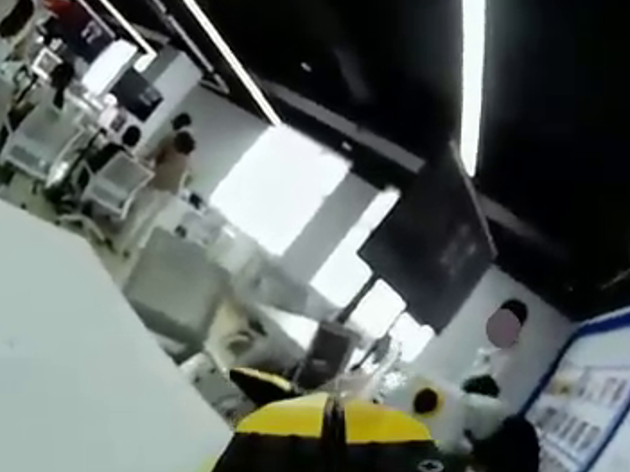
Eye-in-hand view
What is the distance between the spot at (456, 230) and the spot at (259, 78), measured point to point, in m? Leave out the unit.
4.54

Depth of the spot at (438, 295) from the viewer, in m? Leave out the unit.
1.08

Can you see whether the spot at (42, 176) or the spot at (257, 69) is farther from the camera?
spot at (257, 69)

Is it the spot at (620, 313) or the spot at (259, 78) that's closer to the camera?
spot at (620, 313)

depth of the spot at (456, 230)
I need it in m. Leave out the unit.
1.00

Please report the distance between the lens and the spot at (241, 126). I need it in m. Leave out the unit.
6.04

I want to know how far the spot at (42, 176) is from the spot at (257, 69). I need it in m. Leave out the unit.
3.28

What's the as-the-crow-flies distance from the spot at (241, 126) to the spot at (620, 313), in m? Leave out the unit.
5.85

